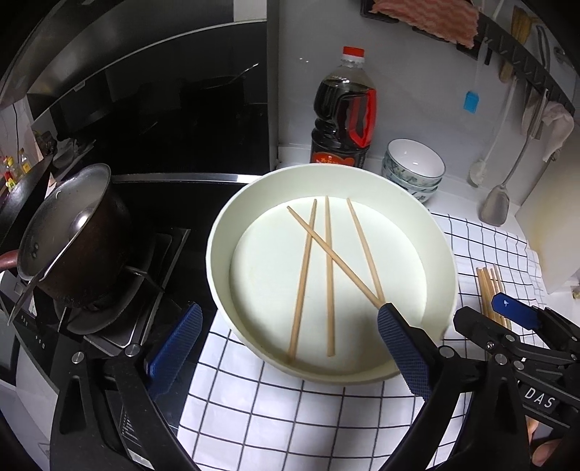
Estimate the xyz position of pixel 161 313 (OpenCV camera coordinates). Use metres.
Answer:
(-0.173, 0.095, 0.252)

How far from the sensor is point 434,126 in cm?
33.5

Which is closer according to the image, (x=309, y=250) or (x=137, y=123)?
(x=309, y=250)

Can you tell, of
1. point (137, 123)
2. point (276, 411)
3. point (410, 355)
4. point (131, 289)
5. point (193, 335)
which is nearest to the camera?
point (410, 355)

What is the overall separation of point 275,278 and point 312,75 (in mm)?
349

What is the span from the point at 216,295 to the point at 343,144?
280 millimetres

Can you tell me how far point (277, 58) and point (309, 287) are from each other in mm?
377

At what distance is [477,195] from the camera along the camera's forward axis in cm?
41.0

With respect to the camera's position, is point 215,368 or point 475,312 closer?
point 475,312

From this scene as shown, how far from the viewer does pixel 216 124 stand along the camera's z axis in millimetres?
332

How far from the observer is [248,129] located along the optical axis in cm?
33.7

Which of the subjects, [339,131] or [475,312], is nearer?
[475,312]

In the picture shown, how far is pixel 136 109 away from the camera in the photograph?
301 mm

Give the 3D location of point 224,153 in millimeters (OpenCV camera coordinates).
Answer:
(-121, -165, 379)

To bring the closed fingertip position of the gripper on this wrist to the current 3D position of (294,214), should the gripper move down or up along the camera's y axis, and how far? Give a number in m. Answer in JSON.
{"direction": "up", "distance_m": 0.075}

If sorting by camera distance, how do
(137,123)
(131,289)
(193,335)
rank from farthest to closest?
(137,123) → (131,289) → (193,335)

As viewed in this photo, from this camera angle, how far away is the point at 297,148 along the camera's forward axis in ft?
1.413

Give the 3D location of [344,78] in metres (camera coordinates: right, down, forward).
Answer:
(0.078, -0.234, 0.248)

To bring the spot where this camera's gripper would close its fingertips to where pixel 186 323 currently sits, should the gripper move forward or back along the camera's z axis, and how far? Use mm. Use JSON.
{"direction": "back", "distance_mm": 41}

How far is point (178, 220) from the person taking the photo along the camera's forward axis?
1.161 feet

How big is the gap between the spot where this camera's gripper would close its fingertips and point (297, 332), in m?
0.113

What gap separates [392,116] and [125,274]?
51.2 cm

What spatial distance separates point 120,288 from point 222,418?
200 millimetres

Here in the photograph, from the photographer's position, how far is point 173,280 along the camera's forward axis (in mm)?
283

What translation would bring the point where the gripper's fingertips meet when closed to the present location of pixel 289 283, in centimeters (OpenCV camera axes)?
(-0.1, 1.4, 13.0)

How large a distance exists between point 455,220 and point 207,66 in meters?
0.513

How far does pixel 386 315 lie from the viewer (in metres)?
0.100
